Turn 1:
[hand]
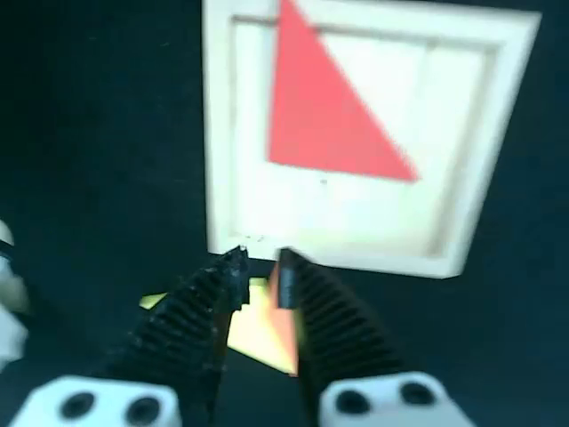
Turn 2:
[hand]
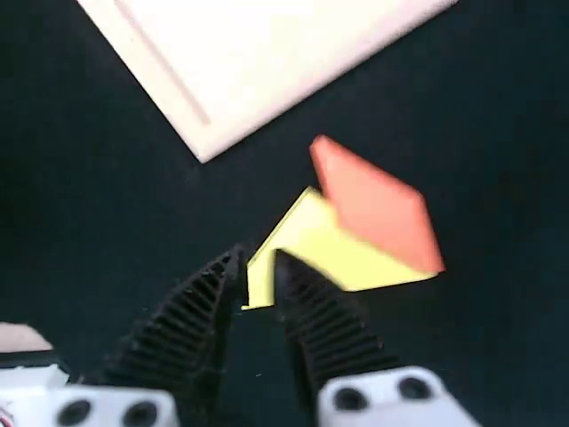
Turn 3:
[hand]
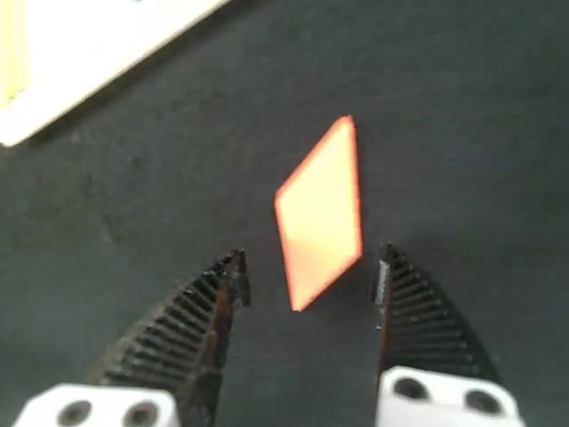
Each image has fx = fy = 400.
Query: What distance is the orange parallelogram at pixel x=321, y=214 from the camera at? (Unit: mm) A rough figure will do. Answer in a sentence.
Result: The image puts the orange parallelogram at pixel x=321, y=214 at a depth of 137 mm.
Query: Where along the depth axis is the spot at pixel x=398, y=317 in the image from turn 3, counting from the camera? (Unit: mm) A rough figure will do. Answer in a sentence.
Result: The estimated depth of the spot at pixel x=398, y=317 in the image from turn 3 from the camera is 97 mm.
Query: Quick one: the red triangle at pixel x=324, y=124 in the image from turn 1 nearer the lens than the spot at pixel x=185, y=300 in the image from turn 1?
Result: No.
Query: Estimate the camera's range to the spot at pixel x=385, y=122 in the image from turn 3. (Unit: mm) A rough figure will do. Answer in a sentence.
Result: By my estimate, the spot at pixel x=385, y=122 in the image from turn 3 is 127 mm from the camera.
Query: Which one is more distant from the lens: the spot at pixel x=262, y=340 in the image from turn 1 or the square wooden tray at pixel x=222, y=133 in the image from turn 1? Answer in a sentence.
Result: Measured from the camera, the farther of the spot at pixel x=262, y=340 in the image from turn 1 and the square wooden tray at pixel x=222, y=133 in the image from turn 1 is the spot at pixel x=262, y=340 in the image from turn 1.
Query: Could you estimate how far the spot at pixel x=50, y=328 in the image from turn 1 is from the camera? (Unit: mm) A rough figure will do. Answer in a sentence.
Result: The range from the camera to the spot at pixel x=50, y=328 in the image from turn 1 is 241 mm.
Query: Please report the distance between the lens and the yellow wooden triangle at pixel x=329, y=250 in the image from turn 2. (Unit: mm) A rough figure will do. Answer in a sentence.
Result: The camera sees the yellow wooden triangle at pixel x=329, y=250 in the image from turn 2 at a depth of 176 mm.
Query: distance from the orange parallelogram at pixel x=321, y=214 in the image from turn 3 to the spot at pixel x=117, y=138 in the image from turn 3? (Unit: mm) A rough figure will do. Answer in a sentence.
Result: distance from the orange parallelogram at pixel x=321, y=214 in the image from turn 3 to the spot at pixel x=117, y=138 in the image from turn 3 is roughly 72 mm
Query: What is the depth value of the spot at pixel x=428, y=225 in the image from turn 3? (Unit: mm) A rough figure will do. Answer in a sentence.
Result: The image puts the spot at pixel x=428, y=225 in the image from turn 3 at a depth of 144 mm.
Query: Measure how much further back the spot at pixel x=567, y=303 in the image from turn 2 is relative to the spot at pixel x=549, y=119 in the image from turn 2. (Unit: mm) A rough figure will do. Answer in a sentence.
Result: The depth gap between the spot at pixel x=549, y=119 in the image from turn 2 and the farther spot at pixel x=567, y=303 in the image from turn 2 is 35 mm.
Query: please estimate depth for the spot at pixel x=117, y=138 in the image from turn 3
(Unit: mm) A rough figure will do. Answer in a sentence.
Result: The distance from the camera to the spot at pixel x=117, y=138 in the image from turn 3 is 134 mm.
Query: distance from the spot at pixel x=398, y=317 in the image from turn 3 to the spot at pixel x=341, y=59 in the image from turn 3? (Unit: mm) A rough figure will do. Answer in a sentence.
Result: A straight line from the spot at pixel x=398, y=317 in the image from turn 3 to the spot at pixel x=341, y=59 in the image from turn 3 would be 74 mm long.
